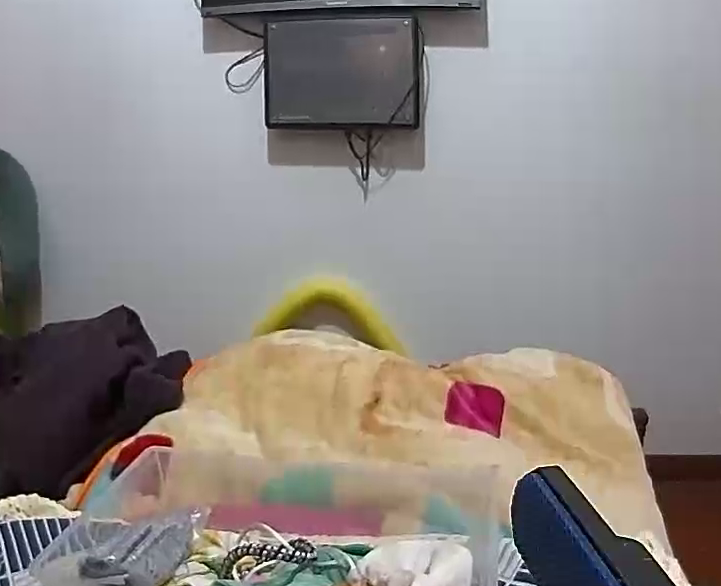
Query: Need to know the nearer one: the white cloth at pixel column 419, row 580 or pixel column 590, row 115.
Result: The white cloth at pixel column 419, row 580
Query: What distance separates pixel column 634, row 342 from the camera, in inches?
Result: 63.0 in
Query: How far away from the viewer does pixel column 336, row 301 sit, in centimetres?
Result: 164.3 cm
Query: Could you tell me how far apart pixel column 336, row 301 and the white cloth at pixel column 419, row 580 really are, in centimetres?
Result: 136.7 cm
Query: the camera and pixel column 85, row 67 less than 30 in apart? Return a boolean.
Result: False
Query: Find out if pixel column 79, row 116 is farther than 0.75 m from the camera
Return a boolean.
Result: True
